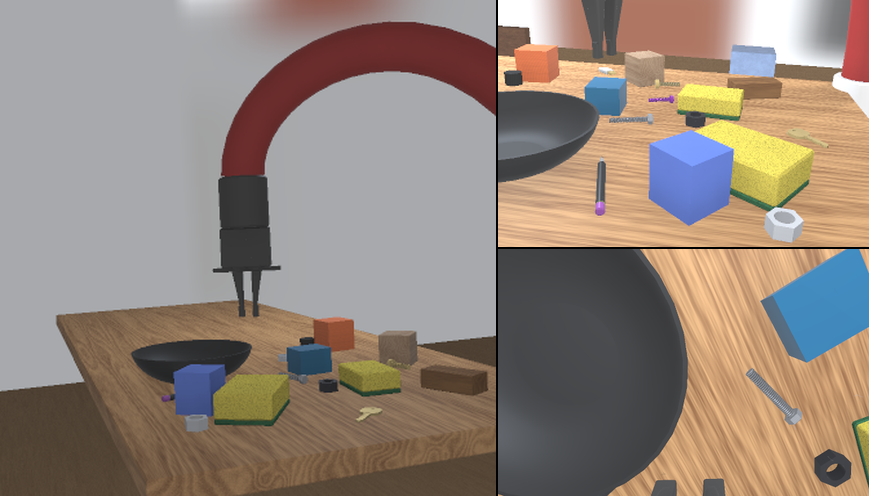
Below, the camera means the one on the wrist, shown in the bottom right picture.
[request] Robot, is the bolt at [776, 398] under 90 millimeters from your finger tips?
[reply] no
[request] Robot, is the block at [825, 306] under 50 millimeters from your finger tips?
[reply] no
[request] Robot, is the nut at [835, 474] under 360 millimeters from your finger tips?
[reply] yes
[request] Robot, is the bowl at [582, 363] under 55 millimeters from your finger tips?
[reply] no
